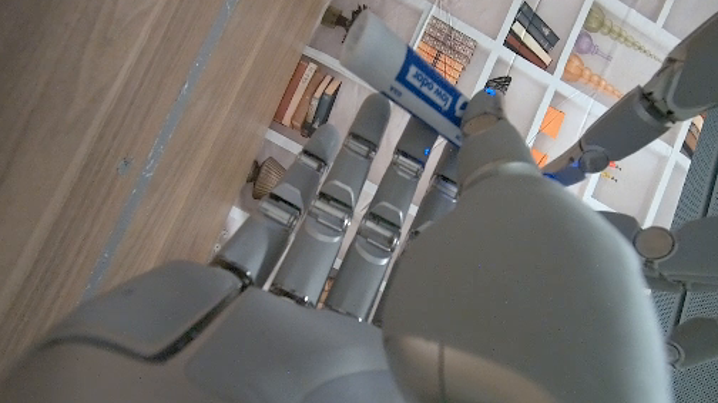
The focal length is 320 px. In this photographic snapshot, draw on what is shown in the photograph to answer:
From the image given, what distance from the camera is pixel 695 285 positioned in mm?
125

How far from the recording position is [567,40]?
2.268ft

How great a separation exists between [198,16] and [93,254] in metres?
0.219

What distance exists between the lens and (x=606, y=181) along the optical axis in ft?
2.181

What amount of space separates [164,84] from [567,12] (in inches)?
30.79

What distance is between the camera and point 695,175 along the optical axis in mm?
1309

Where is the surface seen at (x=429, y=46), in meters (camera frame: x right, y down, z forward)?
(0.142, -0.282, 0.659)

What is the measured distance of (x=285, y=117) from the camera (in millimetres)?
611

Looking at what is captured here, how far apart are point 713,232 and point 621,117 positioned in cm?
5.7

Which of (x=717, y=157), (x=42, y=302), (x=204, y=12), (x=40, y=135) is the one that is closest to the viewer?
(x=40, y=135)

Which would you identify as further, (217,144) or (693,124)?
(693,124)

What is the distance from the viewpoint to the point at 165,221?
1.237ft

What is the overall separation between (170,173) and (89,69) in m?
0.142

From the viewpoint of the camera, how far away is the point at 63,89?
0.209 metres

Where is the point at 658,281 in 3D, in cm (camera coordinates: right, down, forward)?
(12.8, 3.2, 13.0)

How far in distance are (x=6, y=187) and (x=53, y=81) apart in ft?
0.211

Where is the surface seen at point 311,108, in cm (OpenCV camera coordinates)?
(-8.9, -15.8, 61.7)

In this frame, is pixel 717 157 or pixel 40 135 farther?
pixel 717 157

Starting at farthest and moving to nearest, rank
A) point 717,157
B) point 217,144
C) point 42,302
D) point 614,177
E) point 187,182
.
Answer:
point 717,157, point 614,177, point 217,144, point 187,182, point 42,302

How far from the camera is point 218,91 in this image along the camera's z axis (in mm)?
390

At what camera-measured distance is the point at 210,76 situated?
362 mm

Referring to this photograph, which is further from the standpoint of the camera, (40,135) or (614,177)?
(614,177)

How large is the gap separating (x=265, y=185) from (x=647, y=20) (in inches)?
34.43
